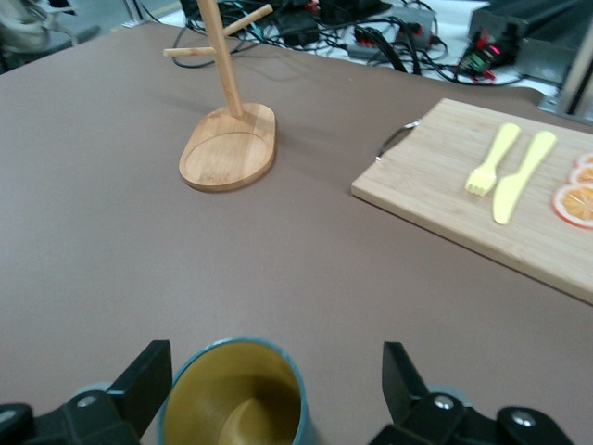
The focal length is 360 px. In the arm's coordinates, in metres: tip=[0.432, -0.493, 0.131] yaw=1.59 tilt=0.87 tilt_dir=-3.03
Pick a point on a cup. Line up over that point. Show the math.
Cup: at (237, 393)
Where the gripper would land: (308, 442)
Offset right in the image ~ -0.050 m
Offset up in the image ~ 0.030 m
Image right, in the arm's axes = (cos(yaw), sin(yaw)) = (cos(1.59), sin(1.59)) = (-0.019, 1.000)
Image up, in the arm's axes = (-sin(yaw), cos(yaw)) = (-1.000, -0.019)
Move = offset right * image right + offset up * image up = -0.050 * (-0.019, 1.000) + 0.030 * (-1.000, -0.019) = (-0.029, -0.051) m
Goal = tip + move = (0.432, -0.493) + (-0.029, -0.051) = (0.403, -0.544) m
Length of the move = sqrt((-0.029)**2 + (-0.051)**2) = 0.059 m
Lined up before the move (within 0.02 m)? 0.059 >= 0.02, so no
